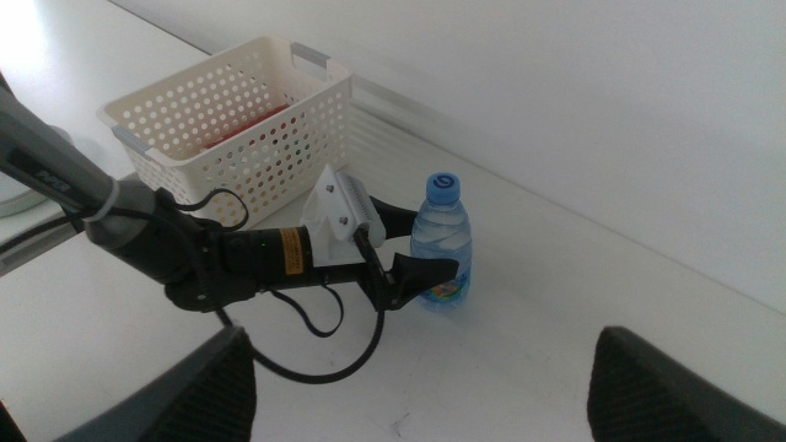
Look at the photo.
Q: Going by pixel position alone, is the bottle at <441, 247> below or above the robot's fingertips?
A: The bottle at <441, 247> appears above the robot's fingertips in the picture.
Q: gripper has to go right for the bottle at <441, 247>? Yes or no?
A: Yes
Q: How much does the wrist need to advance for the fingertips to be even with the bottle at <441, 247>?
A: About 15.0 in, forward only.
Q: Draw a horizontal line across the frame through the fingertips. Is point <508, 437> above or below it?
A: Point <508, 437> appears below the fingertips in the frame.
